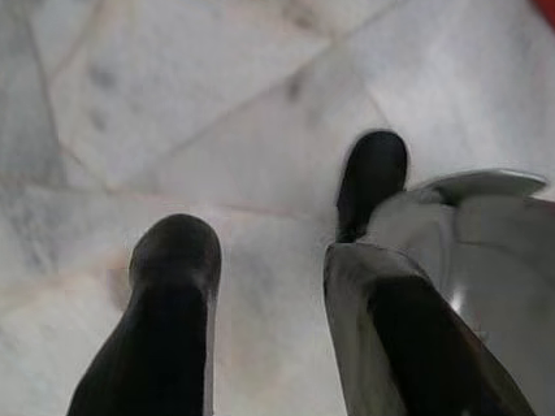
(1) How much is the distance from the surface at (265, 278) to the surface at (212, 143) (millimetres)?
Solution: 166
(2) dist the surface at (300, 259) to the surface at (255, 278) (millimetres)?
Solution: 57
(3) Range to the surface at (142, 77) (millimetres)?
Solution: 583
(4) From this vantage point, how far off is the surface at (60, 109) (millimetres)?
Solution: 587
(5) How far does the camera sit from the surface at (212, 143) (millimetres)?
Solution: 591
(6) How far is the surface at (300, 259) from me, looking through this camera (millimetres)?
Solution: 606
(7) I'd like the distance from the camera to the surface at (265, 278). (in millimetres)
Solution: 609
